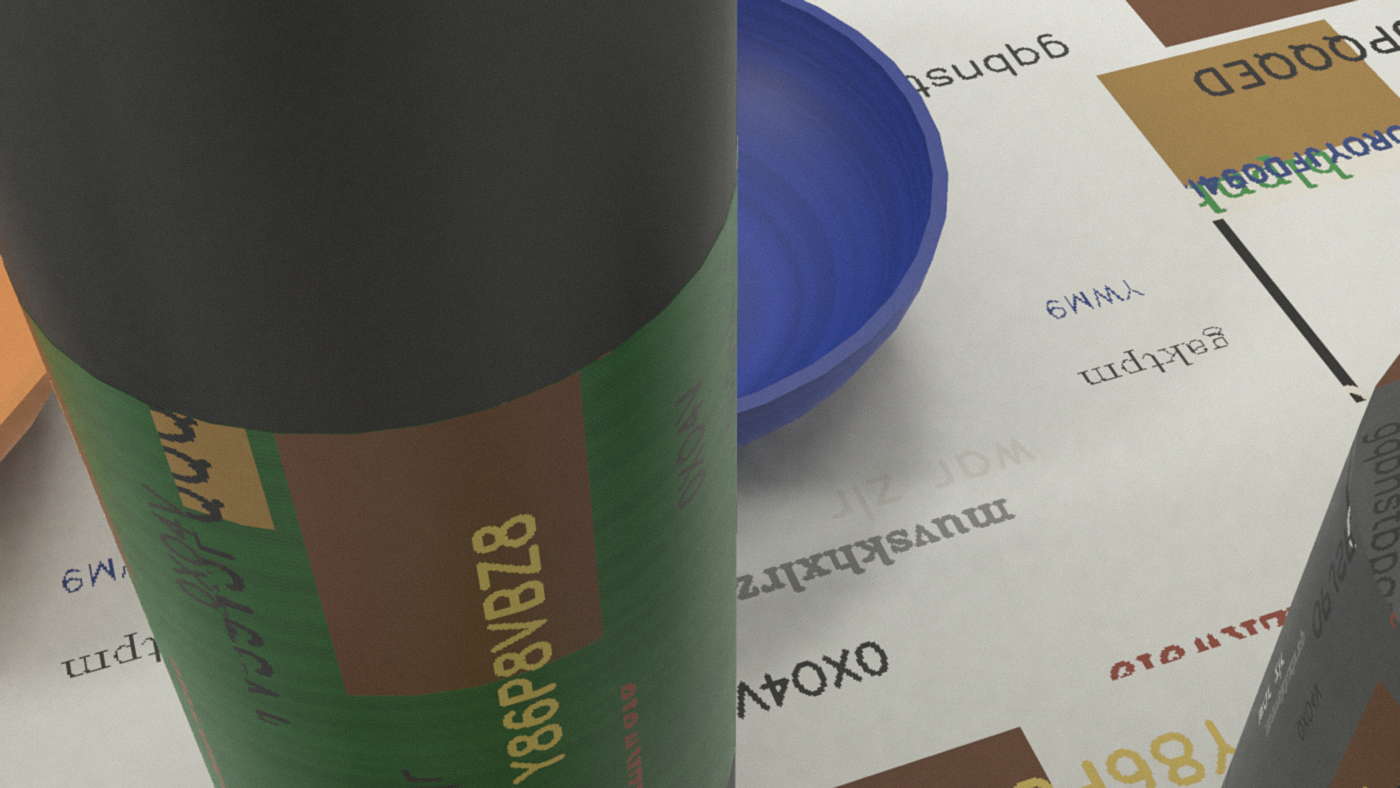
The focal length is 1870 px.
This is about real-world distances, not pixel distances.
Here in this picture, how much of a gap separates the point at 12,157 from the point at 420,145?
0.117ft

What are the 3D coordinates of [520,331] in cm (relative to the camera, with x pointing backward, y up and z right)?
(-16.6, 0.6, -1.6)

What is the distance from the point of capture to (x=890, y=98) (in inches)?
14.85

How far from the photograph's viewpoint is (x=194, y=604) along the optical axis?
0.199 metres

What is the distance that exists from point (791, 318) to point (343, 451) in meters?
0.215

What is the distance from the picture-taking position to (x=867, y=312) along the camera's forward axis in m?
0.361

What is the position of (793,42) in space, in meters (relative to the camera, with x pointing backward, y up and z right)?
(-0.397, 0.075, 0.020)

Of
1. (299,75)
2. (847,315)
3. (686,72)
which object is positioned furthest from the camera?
(847,315)

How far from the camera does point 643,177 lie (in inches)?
6.49

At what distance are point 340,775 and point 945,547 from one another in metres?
0.158

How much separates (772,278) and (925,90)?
0.076 metres

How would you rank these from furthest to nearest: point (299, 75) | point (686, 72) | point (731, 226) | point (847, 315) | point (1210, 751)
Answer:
point (847, 315) > point (1210, 751) > point (731, 226) > point (686, 72) > point (299, 75)

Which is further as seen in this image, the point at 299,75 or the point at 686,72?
the point at 686,72

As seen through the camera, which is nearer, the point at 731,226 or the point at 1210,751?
the point at 731,226

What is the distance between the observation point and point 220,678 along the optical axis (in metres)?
0.210

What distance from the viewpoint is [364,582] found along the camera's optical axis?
0.186 m

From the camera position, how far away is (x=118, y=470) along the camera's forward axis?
18.7 cm

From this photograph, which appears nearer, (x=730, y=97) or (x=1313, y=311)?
(x=730, y=97)

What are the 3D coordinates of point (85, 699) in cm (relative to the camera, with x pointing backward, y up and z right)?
(-32.7, -5.4, -10.8)

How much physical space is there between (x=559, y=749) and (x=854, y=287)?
17.4cm

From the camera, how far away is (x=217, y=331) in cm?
16.0

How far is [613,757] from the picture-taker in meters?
0.225

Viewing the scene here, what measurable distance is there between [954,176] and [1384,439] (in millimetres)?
229
